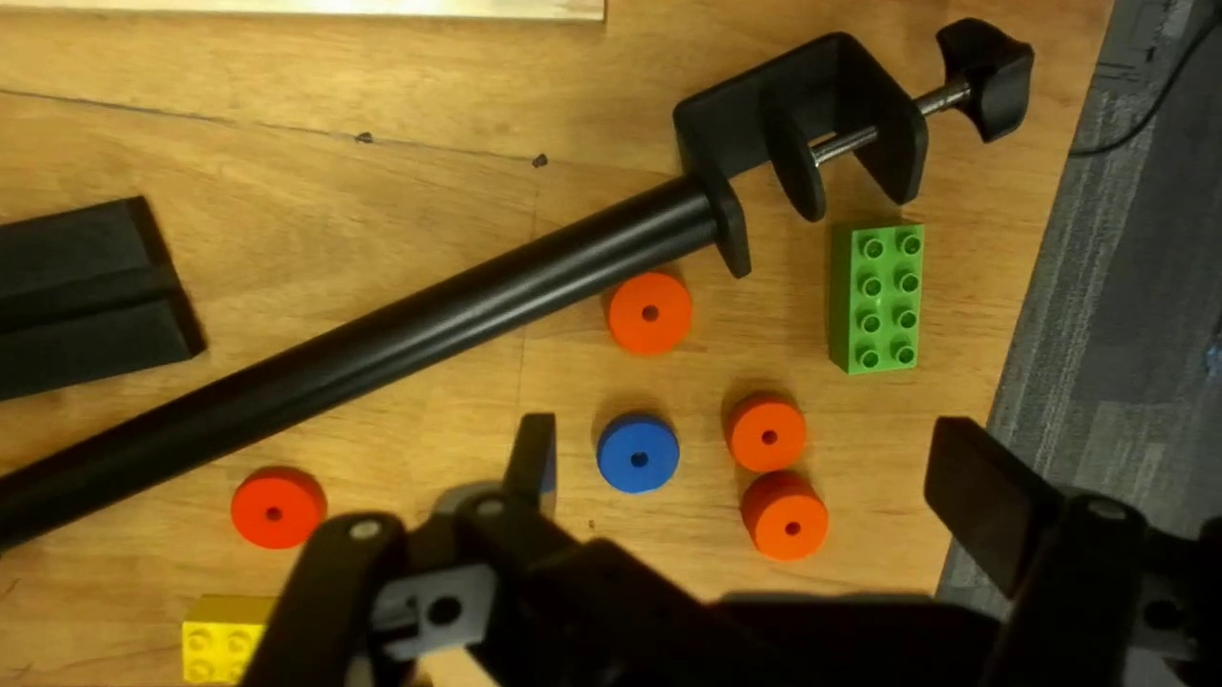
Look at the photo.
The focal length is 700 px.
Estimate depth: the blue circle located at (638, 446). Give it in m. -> It's 0.310 m away.
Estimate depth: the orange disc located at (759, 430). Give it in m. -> It's 0.316 m away.
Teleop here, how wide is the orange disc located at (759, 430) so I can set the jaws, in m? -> Somewhere near 0.036 m.
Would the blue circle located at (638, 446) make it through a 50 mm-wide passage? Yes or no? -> Yes.
